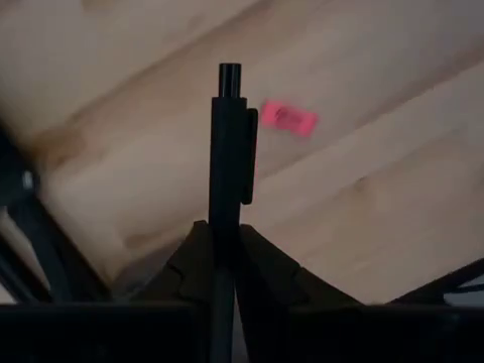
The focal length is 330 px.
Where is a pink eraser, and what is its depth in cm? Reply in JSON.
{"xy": [284, 117], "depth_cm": 29.7}
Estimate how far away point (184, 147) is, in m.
0.303
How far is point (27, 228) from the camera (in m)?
0.295
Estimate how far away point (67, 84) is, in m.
0.281
